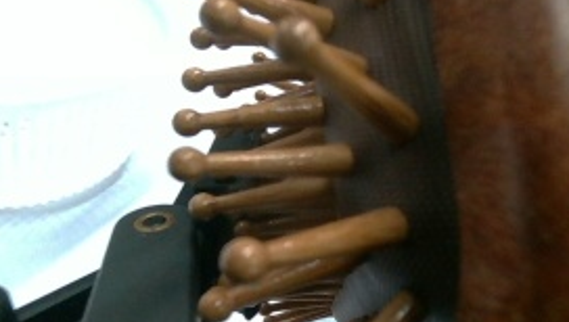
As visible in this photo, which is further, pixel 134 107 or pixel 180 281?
pixel 134 107

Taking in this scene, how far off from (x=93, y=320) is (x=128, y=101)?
7.53 inches

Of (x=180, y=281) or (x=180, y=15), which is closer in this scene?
(x=180, y=281)

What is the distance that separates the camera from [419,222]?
6.6cm

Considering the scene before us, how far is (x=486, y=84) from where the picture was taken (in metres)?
0.050

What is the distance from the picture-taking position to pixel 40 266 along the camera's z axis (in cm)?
24.4

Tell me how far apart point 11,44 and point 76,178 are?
0.127 metres

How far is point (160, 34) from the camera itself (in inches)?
10.51

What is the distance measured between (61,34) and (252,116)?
0.976 feet

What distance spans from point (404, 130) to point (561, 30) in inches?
0.98

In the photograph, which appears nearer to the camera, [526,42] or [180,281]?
[526,42]

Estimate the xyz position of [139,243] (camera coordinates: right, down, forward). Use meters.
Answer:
(-0.025, 0.015, 0.082)

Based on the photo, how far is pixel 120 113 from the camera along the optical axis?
24.3 centimetres

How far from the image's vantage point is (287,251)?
6.6 cm

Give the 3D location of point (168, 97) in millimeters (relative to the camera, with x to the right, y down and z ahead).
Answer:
(-87, -48, 360)

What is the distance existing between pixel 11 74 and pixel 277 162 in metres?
0.296

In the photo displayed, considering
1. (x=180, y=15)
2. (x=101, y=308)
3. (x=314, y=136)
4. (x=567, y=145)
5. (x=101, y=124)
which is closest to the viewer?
(x=567, y=145)

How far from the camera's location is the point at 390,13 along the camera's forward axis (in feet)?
0.222

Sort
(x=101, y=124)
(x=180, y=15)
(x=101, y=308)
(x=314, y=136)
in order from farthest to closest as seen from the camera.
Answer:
1. (x=180, y=15)
2. (x=101, y=124)
3. (x=314, y=136)
4. (x=101, y=308)

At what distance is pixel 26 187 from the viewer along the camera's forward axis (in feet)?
0.797

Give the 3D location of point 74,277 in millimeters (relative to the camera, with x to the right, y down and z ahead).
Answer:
(-111, 62, 247)

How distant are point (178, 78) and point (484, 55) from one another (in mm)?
349

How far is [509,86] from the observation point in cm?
4.7
